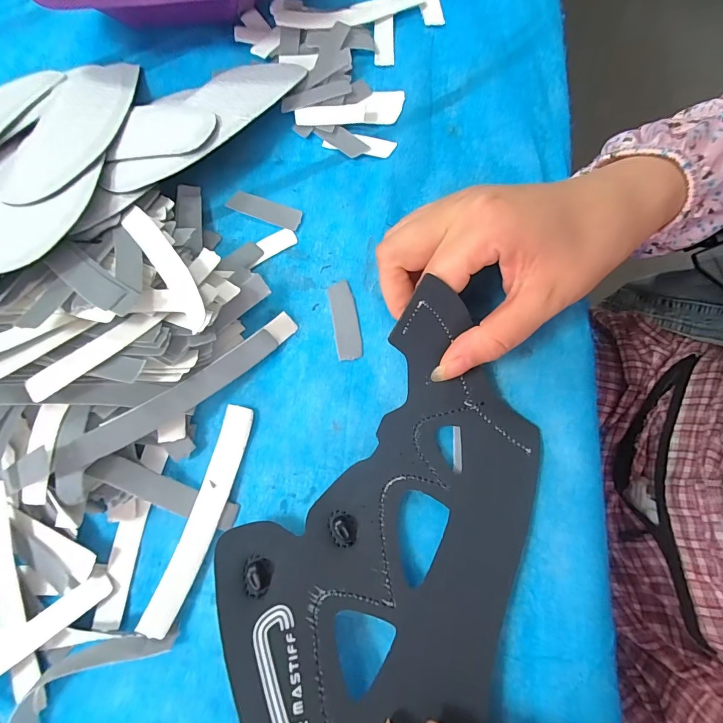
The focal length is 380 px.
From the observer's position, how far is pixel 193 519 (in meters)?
0.183

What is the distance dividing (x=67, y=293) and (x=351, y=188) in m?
0.162

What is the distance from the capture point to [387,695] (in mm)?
154

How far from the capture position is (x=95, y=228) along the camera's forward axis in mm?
203

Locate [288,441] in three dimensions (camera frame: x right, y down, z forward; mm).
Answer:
(-38, 42, 198)

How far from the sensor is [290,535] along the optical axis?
17.8cm

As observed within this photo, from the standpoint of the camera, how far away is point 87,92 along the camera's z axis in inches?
9.69

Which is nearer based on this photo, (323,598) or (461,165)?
(323,598)

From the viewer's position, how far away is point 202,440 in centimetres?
20.1

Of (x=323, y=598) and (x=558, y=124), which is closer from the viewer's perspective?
(x=323, y=598)

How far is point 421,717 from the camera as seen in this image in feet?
0.493

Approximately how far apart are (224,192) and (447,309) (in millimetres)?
161

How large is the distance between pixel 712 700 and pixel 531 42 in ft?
1.631

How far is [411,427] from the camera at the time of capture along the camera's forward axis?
7.52 inches

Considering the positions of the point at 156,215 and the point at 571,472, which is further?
the point at 156,215

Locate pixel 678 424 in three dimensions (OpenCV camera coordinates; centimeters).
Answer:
(24.8, 4.9, 29.9)

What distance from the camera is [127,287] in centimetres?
18.0

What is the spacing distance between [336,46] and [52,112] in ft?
0.606

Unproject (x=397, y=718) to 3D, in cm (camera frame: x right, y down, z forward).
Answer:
(1.4, 14.1, 15.1)

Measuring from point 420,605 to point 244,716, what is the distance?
0.263 ft

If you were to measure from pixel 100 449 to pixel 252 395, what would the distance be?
0.233ft
